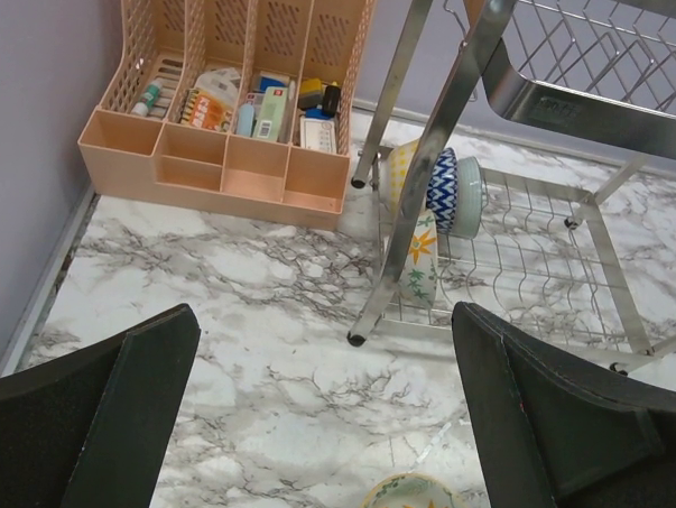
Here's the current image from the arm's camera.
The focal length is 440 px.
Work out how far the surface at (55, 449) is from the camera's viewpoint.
3.1 in
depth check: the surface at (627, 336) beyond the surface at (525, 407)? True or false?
true
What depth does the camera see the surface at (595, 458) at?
2.5 in
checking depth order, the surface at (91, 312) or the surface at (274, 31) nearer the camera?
the surface at (91, 312)
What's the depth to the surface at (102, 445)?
3.7 in
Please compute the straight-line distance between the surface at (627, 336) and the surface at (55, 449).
29.4 in
